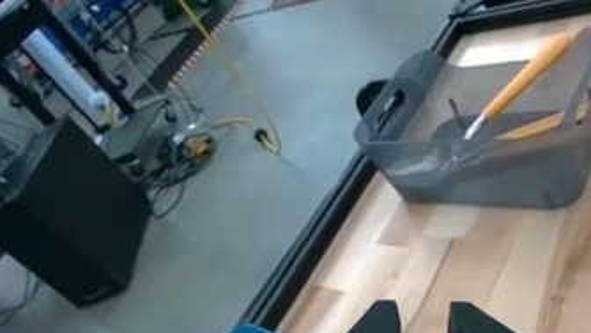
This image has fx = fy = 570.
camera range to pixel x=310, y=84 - 3.02m
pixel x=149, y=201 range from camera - 2.86m
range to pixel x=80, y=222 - 2.37m
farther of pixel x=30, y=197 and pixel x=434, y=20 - pixel x=434, y=20
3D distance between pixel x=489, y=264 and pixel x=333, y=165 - 1.89m
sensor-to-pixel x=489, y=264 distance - 0.42m
